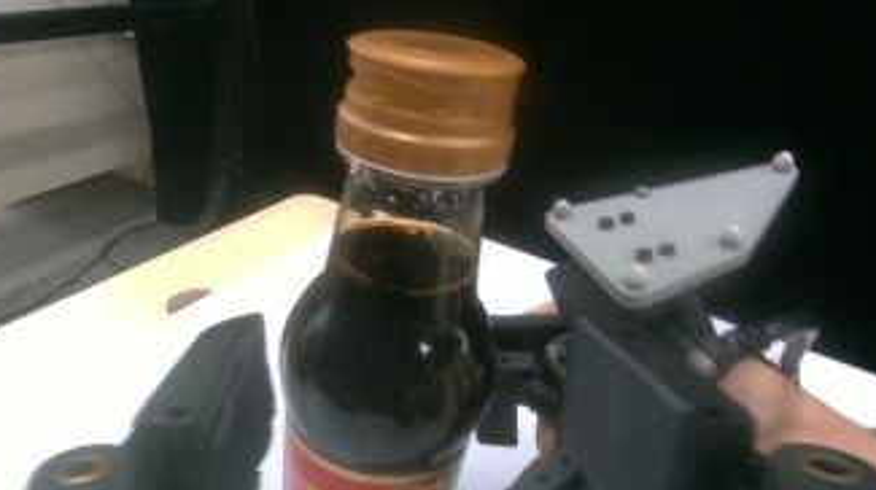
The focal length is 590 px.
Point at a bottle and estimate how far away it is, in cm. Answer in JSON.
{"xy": [386, 335], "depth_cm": 15.1}
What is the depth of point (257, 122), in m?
1.272
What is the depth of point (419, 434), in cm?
15.8
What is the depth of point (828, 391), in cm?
44.6
